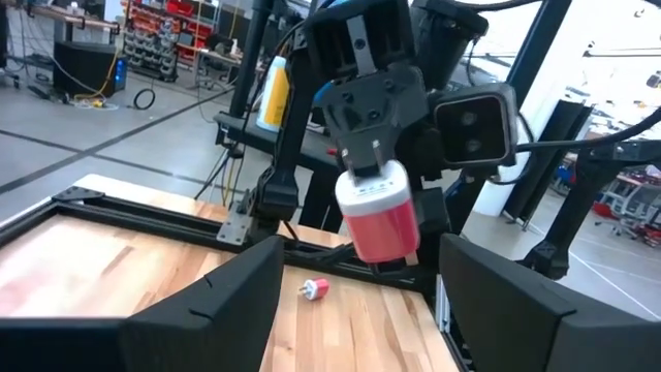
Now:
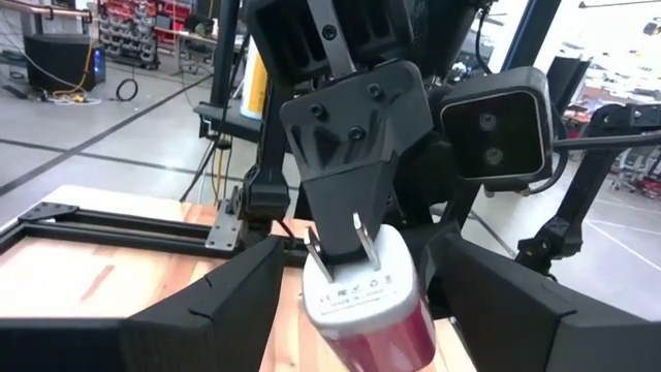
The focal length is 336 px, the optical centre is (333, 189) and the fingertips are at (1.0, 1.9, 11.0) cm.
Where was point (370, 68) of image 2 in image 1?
[386, 70]
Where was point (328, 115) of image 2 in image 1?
[354, 99]
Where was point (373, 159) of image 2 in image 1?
[385, 123]
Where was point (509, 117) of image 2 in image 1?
[484, 115]
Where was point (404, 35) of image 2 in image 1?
[410, 50]
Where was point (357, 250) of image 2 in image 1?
[374, 165]
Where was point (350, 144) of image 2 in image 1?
[368, 120]
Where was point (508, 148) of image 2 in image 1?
[482, 140]
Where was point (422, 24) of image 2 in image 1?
[426, 48]
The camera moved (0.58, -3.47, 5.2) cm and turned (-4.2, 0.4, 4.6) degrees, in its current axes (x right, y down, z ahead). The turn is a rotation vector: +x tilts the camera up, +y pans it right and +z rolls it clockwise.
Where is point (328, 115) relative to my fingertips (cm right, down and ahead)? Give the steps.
In image 1: (354, 99)
Lens distortion: small
With the camera's turn undone = (354, 99) rotated by (4.2, -0.4, -4.6) degrees = (344, 71)
Disparity in y = 71 − 115 = -44 px
Pixels from centre = 71 − 189 = -118 px
Depth = (focal length × move down − pixels from centre × move ahead) / disparity = (336 × (-3.47) − (-118) × 5.2) / (-44) = (-1165.92 − (-613.6)) / (-44) = -552.32 / (-44) = 12.6 cm
Right of the camera = (x − centre x) × depth / focal length = (328 − 333) × 12.6 / 336 = -0.2 cm
Down from the camera = (y − centre y) × depth / focal length = (115 − 189) × 12.6 / 336 = -2.8 cm
Offset = (right, down, depth) − fingertips = (-0.2, -2.8, 12.6) − (1.0, 1.9, 11.0) = (-1.2, -4.7, 1.6) cm
Would closing now pinch that exact spot? no
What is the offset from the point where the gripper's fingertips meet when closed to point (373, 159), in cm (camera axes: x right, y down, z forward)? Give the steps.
In image 1: (385, 123)
Lens distortion: small
With the camera's turn undone = (385, 123) rotated by (4.2, -0.4, -4.6) degrees = (377, 93)
Disparity in y = 93 − 159 = -66 px
Pixels from centre = 93 − 189 = -96 px
Depth = (focal length × move down − pixels from centre × move ahead) / disparity = (336 × (-3.47) − (-96) × 5.2) / (-66) = (-1165.92 − (-499.2)) / (-66) = -666.72 / (-66) = 10.1 cm
Right of the camera = (x − centre x) × depth / focal length = (373 − 333) × 10.1 / 336 = 1.2 cm
Down from the camera = (y − centre y) × depth / focal length = (159 − 189) × 10.1 / 336 = -0.9 cm
Offset = (right, down, depth) − fingertips = (1.2, -0.9, 10.1) − (1.0, 1.9, 11.0) = (0.2, -2.8, -0.9) cm
Would closing now pinch that exact spot? no
